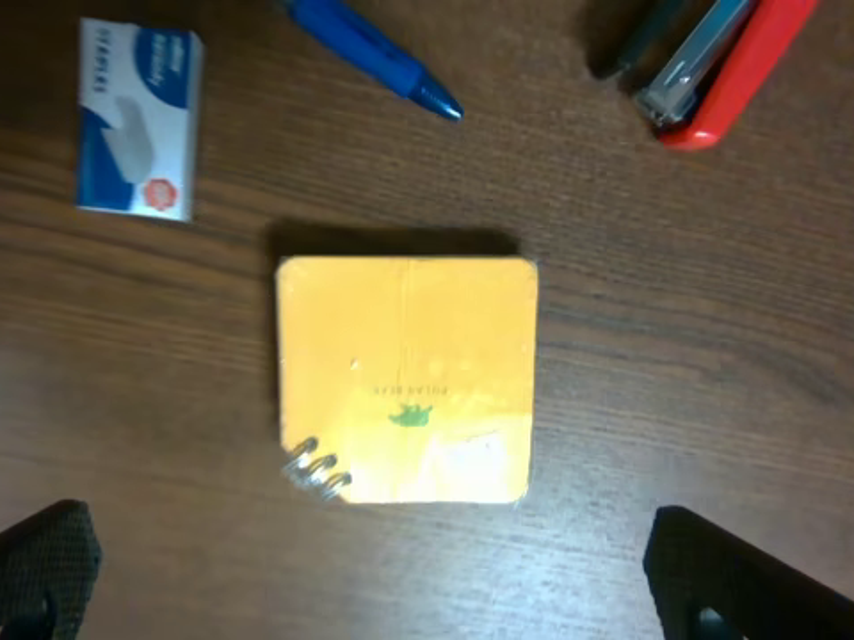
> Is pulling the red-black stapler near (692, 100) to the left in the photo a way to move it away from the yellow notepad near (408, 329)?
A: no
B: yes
A
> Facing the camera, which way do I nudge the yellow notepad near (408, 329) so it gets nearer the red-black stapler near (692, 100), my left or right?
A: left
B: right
A
